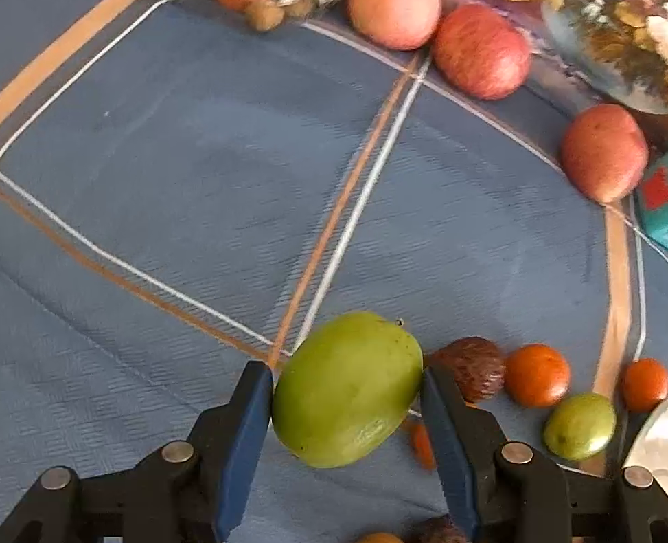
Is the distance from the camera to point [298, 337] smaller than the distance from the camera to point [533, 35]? yes
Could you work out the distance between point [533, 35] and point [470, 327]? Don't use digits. twenty-seven centimetres
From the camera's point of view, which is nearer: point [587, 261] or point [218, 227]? point [218, 227]
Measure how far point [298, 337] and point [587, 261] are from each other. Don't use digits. twenty-one centimetres
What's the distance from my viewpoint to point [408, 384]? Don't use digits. eleven centimetres
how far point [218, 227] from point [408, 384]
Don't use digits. thirteen centimetres
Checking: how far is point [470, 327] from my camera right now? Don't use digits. twenty-two centimetres
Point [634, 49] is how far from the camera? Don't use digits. twenty-six centimetres
